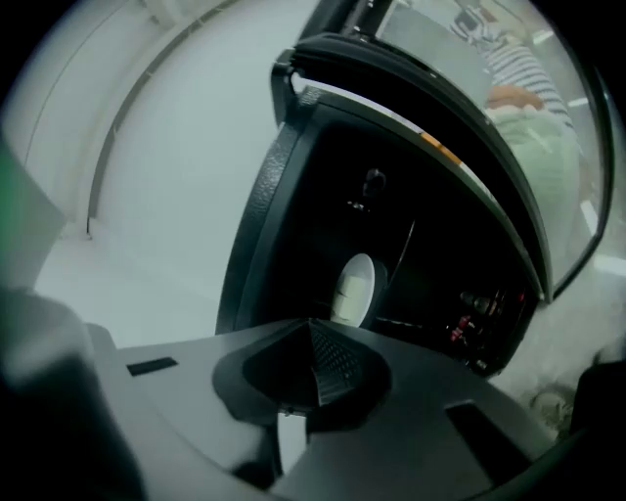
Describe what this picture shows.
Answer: A gripper's wide-angle camera looks into a dark, open box-like appliance holding a white dish with a pale item on it, while a person in a striped top is visible in the shiny surface at the upper right.
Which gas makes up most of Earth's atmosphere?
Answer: Nitrogen
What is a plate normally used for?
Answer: Holding or serving food
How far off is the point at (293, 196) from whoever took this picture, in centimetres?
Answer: 10.4 cm
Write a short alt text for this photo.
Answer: A fisheye view from a gripper looking into an open black appliance with a small white dish inside.
